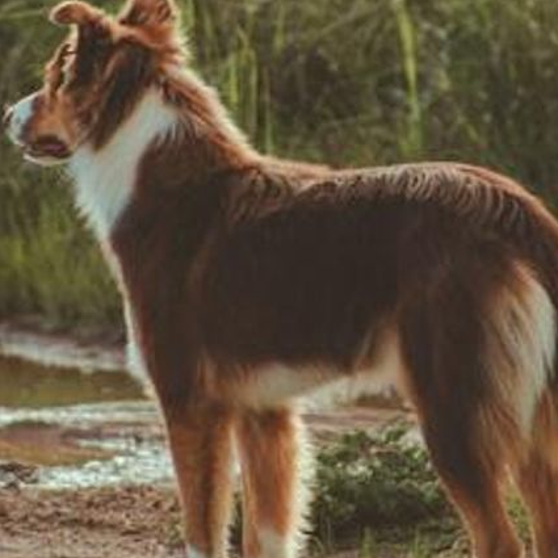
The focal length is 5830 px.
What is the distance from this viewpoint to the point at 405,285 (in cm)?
1240

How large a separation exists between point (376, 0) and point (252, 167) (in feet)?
35.3

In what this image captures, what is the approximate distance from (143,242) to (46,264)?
9574 millimetres

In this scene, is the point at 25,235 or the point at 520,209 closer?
the point at 520,209

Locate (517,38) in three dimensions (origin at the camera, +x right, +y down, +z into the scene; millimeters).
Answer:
(947, -952, 23085)

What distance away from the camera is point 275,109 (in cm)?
2406

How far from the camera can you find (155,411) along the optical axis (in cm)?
1992

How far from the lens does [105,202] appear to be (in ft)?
44.7

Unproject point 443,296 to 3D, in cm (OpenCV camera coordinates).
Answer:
(34, 4, 1219)

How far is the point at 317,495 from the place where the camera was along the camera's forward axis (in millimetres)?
16034

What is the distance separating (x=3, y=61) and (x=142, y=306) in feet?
39.7

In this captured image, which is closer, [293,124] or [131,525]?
[131,525]

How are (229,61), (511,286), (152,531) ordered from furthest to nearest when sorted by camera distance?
(229,61) > (152,531) > (511,286)

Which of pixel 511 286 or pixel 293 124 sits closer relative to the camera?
pixel 511 286

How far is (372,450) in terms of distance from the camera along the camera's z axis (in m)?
17.2

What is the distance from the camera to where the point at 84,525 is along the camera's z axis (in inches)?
645

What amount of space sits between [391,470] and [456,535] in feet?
1.16

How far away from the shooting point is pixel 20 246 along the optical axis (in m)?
23.2

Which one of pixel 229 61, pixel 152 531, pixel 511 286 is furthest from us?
pixel 229 61

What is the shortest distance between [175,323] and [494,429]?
123cm

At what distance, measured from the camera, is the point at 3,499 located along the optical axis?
55.4ft

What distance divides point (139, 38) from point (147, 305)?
768 mm

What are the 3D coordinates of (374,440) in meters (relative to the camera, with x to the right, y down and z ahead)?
(0.27, 0.46, 16.46)
